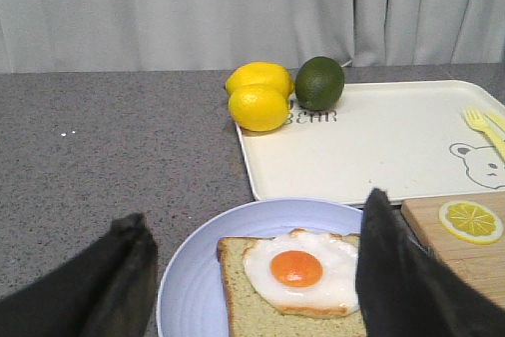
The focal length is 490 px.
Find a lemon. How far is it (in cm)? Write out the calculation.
Position in the image: (258, 107)
Edges: (229, 108), (288, 108)
Apparent size = 288 − 229 = 59 px
Actual size ≈ 7.4 cm
Distance = focal length × actual size ÷ apparent size = 490 × 7.4 ÷ 59 = 61.5 cm
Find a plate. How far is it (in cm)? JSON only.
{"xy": [192, 307], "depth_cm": 37.4}
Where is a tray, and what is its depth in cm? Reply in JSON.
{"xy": [398, 138], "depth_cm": 62.1}
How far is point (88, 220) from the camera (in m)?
0.471
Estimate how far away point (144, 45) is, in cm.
74.5
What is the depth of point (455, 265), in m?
0.418
